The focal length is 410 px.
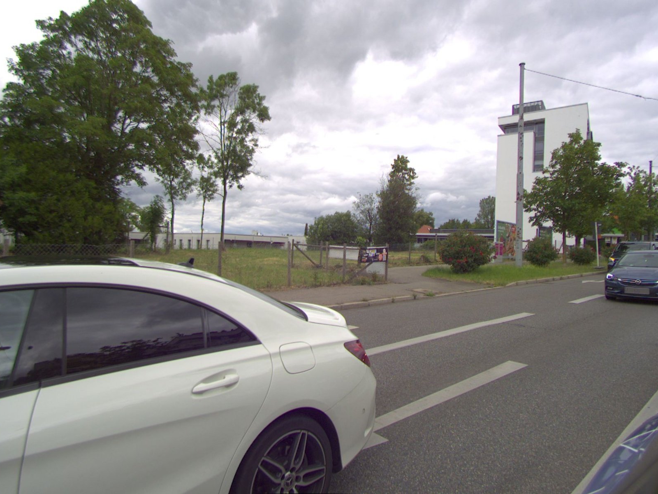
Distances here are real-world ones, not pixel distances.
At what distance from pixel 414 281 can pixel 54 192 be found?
60.5 feet

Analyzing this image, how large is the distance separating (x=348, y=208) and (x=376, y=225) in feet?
16.5

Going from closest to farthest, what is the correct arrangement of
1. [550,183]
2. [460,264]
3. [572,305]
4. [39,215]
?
1. [572,305]
2. [460,264]
3. [39,215]
4. [550,183]

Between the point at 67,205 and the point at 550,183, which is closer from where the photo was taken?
the point at 67,205

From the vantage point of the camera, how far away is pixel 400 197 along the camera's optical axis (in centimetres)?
5807

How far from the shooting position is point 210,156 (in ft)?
131

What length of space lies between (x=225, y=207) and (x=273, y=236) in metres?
32.8

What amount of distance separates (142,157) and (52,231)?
7.96 metres

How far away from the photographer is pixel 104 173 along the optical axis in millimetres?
24035

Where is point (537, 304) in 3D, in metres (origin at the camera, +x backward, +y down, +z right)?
(-10.94, 1.44, 5.39)

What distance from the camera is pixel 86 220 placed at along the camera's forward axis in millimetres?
21025

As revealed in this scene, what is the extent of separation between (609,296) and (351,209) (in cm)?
4611

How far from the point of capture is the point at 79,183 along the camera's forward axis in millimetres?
21772

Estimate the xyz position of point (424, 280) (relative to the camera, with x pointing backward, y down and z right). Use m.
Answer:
(-16.20, 1.27, 3.72)

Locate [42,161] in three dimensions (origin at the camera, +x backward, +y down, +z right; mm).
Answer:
(-20343, -4243, -14855)

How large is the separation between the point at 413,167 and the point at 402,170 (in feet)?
7.11

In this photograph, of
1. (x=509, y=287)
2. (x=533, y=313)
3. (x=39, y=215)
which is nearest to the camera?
(x=533, y=313)

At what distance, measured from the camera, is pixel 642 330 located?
7585 millimetres

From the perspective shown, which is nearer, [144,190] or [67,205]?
[67,205]

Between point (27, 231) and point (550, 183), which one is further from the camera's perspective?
point (550, 183)

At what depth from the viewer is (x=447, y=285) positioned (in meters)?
14.6

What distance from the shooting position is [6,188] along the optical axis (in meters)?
18.7

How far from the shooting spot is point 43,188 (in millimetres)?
19977
